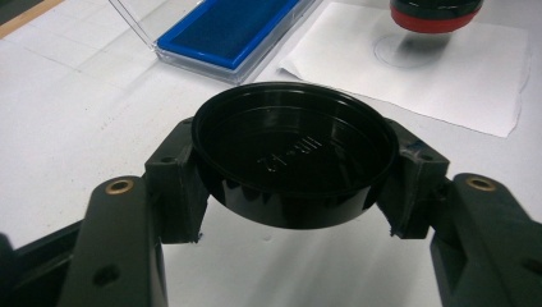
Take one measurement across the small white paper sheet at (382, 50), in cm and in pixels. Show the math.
Physical size ≈ 15.1 cm
Endpoints: (306, 31), (523, 86)
Size in the image = √((523 - 306)² + (86 - 31)²) = 224 px
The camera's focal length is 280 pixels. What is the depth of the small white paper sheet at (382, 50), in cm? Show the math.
Distance from the camera = focal length · physical size / size in the image = 280 · 15.1 / 224 = 18.9 cm
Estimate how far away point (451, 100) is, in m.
0.17
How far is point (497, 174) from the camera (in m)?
0.14
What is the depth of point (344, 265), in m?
0.13
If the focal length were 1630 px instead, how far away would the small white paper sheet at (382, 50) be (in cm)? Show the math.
Distance from the camera = focal length · physical size / size in the image = 1630 · 15.1 / 224 = 109.9 cm
